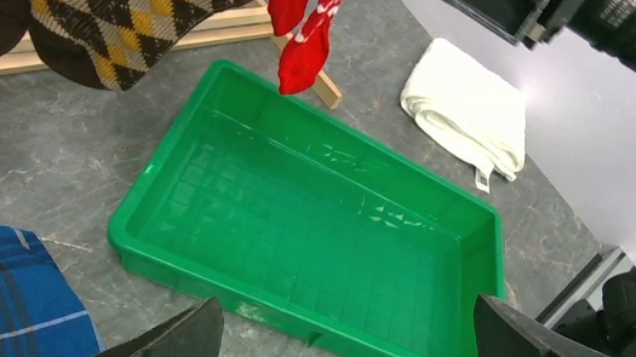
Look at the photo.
**To give the brown argyle sock near (109, 12) more sideways clearance from the red sock near (287, 4), which way should the brown argyle sock near (109, 12) be slid in the image, right or left?**
left

**If the arm on the image's left takes whichever of the two is further left, which does it take, the brown argyle sock near (109, 12) or the red sock near (287, 4)?**
the brown argyle sock

